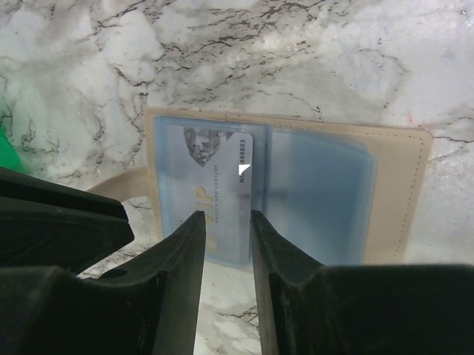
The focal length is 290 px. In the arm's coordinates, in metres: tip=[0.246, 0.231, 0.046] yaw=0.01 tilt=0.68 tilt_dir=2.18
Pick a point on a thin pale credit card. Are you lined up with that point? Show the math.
Thin pale credit card: at (209, 169)
Going straight down, the gripper lands at: (247, 199)
Error right in the image ≈ -0.023 m
Error up in the image ≈ 0.017 m
Image right, in the arm's axes = (cos(yaw), sin(yaw)) = (cos(0.01), sin(0.01)) = (1.000, 0.010)
Image up, in the arm's axes = (-sin(yaw), cos(yaw)) = (-0.010, 1.000)
Move = error right * image right + error up * image up = -0.023 * (1.000, 0.010) + 0.017 * (-0.010, 1.000) = (-0.023, 0.017) m
Goal = tip + move = (0.246, 0.231) + (-0.023, 0.017) = (0.223, 0.248) m
Distance to move = sqrt((-0.023)^2 + 0.017^2) = 0.029 m
Lined up (within 0.02 m)? 0.029 >= 0.02, so no
